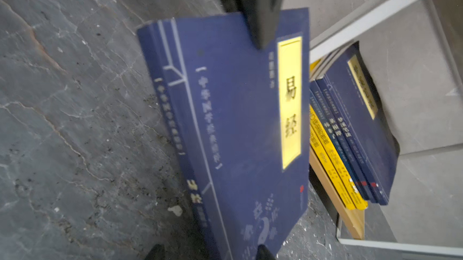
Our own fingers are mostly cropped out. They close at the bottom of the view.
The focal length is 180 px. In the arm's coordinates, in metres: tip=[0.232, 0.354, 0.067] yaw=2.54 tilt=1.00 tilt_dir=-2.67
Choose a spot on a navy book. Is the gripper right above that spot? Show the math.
Navy book: at (346, 84)
Where the gripper would land: (161, 244)
Error right in the image ≈ 0.204 m
Error up in the image ≈ 0.178 m
Image right, in the arm's axes = (cos(yaw), sin(yaw)) = (cos(2.54), sin(2.54)) = (-0.824, 0.566)
Image up, in the arm's axes = (-sin(yaw), cos(yaw)) = (-0.566, -0.824)
Move = error right × image right + error up × image up = 0.204 × (-0.824, 0.566) + 0.178 × (-0.566, -0.824) = (-0.269, -0.031) m
Goal = tip + move = (0.232, 0.354) + (-0.269, -0.031) = (-0.037, 0.323) m
Length of the move = √((-0.269)² + (-0.031)²) = 0.271 m
Lined up (within 0.02 m)? 0.271 ≥ 0.02, so no
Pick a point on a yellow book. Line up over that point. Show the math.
Yellow book: at (360, 204)
Where the gripper would land: (161, 244)
Error right in the image ≈ 0.275 m
Error up in the image ≈ 0.037 m
Image right, in the arm's axes = (cos(yaw), sin(yaw)) = (cos(2.54), sin(2.54)) = (-0.824, 0.566)
Image up, in the arm's axes = (-sin(yaw), cos(yaw)) = (-0.566, -0.824)
Move = error right × image right + error up × image up = 0.275 × (-0.824, 0.566) + 0.037 × (-0.566, -0.824) = (-0.248, 0.125) m
Goal = tip + move = (0.232, 0.354) + (-0.248, 0.125) = (-0.016, 0.479) m
Length of the move = √((-0.248)² + 0.125²) = 0.278 m
Lined up before moving (within 0.02 m)? 0.278 ≥ 0.02, so no
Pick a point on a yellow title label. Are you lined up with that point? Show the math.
Yellow title label: at (289, 47)
Where the gripper would land: (161, 244)
Error right in the image ≈ 0.037 m
Error up in the image ≈ 0.120 m
Image right, in the arm's axes = (cos(yaw), sin(yaw)) = (cos(2.54), sin(2.54)) = (-0.824, 0.566)
Image up, in the arm's axes = (-sin(yaw), cos(yaw)) = (-0.566, -0.824)
Move = error right × image right + error up × image up = 0.037 × (-0.824, 0.566) + 0.120 × (-0.566, -0.824) = (-0.098, -0.078) m
Goal = tip + move = (0.232, 0.354) + (-0.098, -0.078) = (0.134, 0.276) m
Length of the move = √((-0.098)² + (-0.078)²) = 0.125 m
Lined up (within 0.02 m)? 0.125 ≥ 0.02, so no
